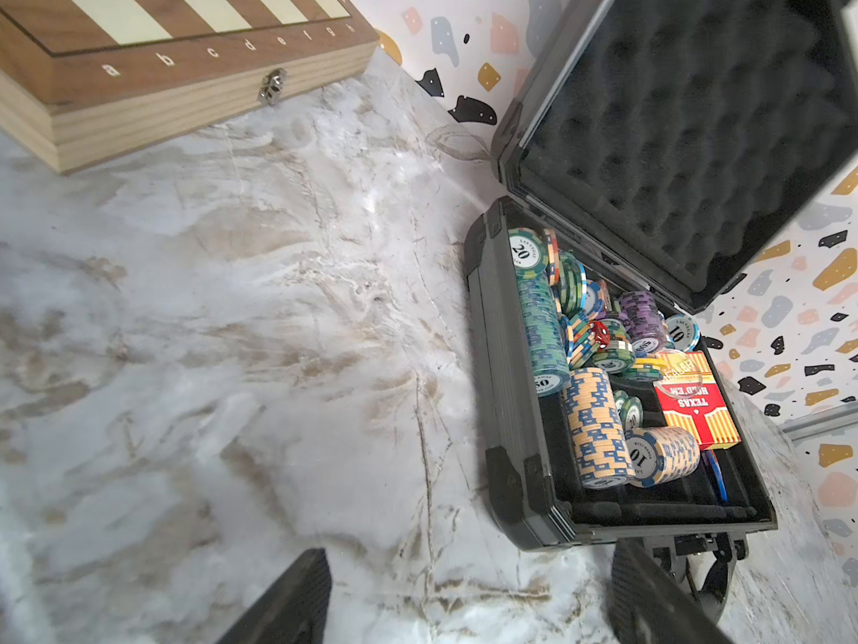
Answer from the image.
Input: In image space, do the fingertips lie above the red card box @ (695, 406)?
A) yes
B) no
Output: B
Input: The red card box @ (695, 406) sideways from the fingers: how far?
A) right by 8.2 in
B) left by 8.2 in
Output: A
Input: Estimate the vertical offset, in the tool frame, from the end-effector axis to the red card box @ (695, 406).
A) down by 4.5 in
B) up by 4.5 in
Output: A
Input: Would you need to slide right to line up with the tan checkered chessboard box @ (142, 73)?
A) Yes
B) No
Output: B
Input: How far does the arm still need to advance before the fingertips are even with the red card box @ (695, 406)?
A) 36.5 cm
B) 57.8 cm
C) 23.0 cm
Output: C
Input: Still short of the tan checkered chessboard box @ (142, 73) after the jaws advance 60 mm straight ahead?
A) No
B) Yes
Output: B
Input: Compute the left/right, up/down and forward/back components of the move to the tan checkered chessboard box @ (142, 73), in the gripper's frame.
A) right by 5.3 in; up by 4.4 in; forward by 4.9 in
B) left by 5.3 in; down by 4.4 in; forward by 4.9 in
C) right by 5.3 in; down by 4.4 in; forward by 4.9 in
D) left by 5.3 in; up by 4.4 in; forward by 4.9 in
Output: D
